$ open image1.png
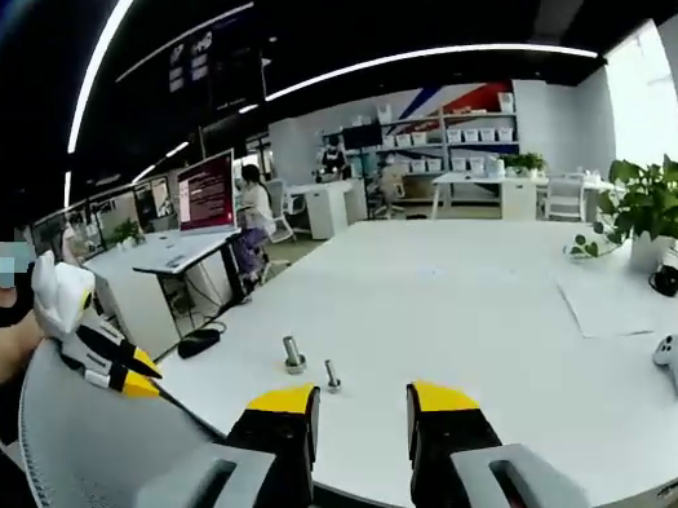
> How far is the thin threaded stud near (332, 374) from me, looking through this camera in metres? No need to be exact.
0.4 m
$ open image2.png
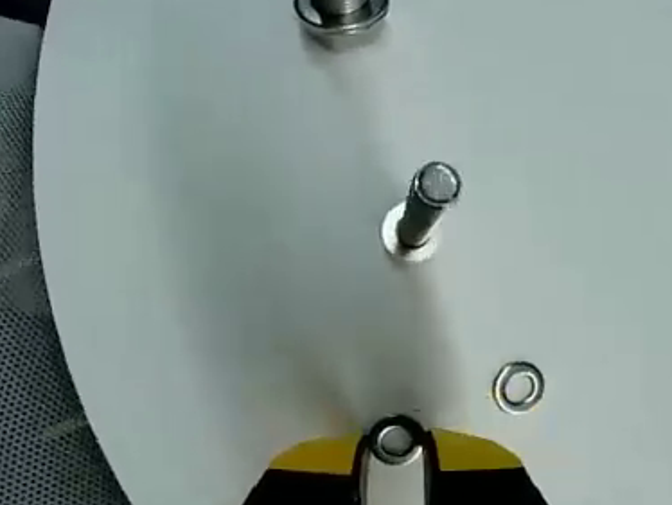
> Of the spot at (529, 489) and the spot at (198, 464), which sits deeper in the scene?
The spot at (198, 464)
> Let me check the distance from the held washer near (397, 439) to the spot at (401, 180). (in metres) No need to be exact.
0.1 m
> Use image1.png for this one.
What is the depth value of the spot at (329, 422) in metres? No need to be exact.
0.3 m
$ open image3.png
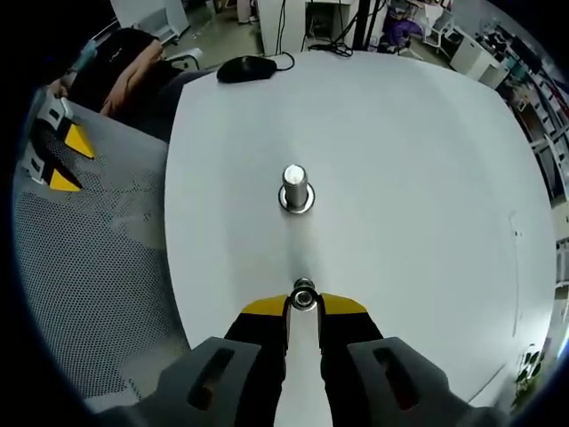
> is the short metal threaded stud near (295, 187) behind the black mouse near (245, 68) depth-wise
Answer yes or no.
No
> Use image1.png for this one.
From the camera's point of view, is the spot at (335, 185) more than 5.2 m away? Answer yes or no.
No
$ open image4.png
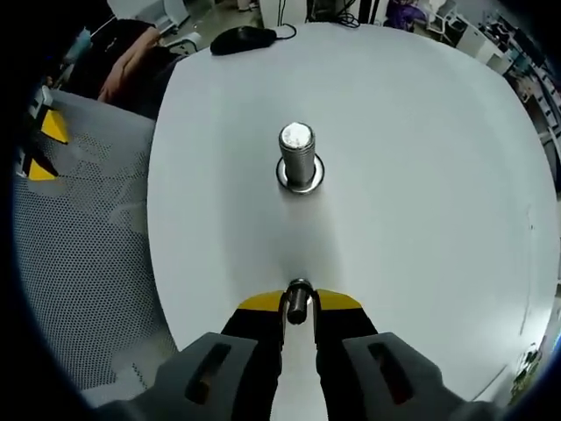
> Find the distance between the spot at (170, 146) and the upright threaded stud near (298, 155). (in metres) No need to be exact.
0.2 m
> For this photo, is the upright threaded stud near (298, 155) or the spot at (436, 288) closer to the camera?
The upright threaded stud near (298, 155)
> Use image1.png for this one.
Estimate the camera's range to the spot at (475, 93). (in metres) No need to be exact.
4.1 m
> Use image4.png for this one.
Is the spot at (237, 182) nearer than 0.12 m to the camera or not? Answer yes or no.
No
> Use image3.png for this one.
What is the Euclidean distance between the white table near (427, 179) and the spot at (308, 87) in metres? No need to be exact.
0.2 m
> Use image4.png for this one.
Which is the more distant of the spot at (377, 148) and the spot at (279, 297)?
The spot at (377, 148)
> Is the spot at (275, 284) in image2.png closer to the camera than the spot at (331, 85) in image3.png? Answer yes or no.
Yes
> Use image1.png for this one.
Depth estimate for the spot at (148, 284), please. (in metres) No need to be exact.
1.9 m
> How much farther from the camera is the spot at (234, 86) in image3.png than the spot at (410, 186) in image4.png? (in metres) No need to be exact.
0.1 m
